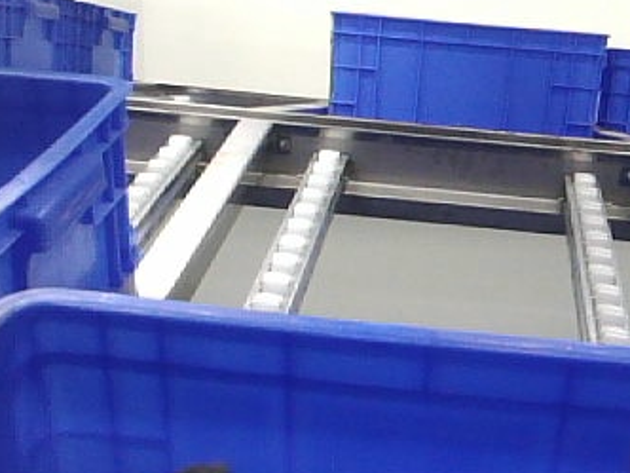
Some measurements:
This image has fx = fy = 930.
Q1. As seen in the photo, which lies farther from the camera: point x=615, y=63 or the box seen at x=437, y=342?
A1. Point x=615, y=63.

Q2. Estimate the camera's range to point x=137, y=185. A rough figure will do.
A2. 99 centimeters.

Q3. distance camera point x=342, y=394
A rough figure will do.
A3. 46 centimeters.

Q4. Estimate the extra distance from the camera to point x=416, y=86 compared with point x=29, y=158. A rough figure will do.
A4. 60 centimeters.

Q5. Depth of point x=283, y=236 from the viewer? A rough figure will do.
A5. 88 centimeters.

